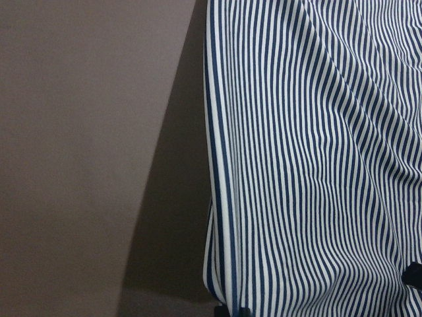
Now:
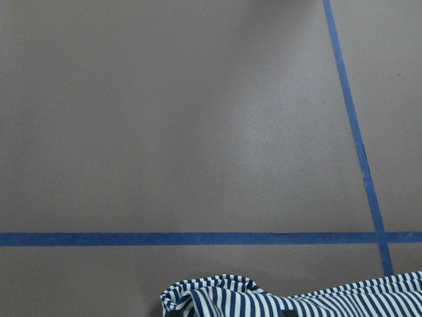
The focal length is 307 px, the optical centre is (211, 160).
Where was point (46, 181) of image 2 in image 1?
out of view
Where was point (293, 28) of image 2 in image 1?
out of view
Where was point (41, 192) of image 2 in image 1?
out of view
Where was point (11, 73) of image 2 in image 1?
out of view
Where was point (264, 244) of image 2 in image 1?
out of view
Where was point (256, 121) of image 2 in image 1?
out of view
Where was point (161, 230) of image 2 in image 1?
out of view
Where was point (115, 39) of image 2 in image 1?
out of view
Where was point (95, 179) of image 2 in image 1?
out of view
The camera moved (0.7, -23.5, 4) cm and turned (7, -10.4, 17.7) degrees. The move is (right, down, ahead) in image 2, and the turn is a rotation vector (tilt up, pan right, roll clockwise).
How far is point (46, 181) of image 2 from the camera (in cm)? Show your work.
In image 1: out of view, so can't triangulate
Depth ≈ 24.9 cm
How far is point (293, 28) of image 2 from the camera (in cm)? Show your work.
In image 1: out of view, so can't triangulate
Depth ≈ 35.5 cm
